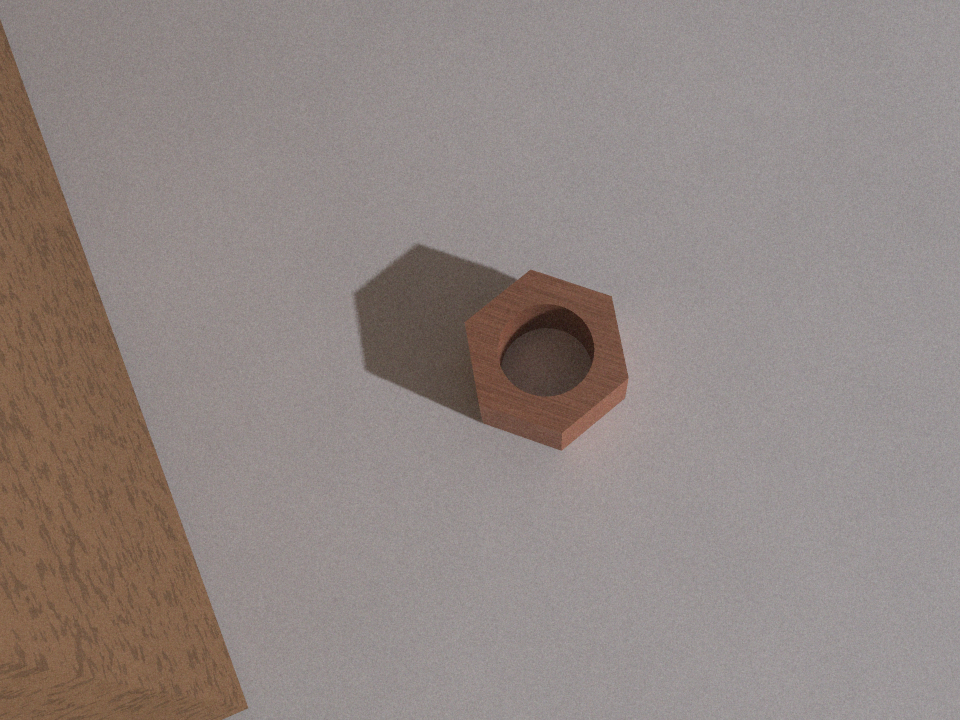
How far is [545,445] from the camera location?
30.7cm

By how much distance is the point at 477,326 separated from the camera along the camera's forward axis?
0.975 feet

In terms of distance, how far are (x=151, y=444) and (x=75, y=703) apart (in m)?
0.107

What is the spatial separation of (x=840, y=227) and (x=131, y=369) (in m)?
0.165

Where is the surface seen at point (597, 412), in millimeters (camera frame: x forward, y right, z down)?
(299, 25, 11)

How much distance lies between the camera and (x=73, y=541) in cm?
21.4

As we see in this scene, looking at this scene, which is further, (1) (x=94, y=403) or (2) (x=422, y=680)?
(2) (x=422, y=680)

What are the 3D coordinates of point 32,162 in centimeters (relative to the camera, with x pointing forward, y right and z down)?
(30.8, -9.9, -4.4)

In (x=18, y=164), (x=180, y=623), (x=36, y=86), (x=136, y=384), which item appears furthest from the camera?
(x=36, y=86)

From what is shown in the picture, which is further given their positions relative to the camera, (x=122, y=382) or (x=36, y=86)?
(x=36, y=86)

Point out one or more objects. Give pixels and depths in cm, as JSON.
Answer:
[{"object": "nut", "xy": [558, 313], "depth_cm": 30.3}]

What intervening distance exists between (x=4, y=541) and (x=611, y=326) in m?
0.148

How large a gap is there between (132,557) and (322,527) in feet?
0.206

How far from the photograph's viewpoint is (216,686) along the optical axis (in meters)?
0.272

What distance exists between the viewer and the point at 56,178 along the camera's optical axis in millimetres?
329

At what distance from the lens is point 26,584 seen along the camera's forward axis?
0.184 meters

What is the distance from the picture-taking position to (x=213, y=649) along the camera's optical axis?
0.929 ft

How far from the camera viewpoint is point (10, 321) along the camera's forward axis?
0.761 feet
